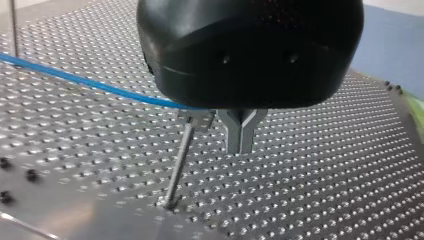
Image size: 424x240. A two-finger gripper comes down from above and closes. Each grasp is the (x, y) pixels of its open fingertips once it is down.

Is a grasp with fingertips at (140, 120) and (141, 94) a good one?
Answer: No

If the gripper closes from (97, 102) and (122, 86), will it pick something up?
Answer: Yes

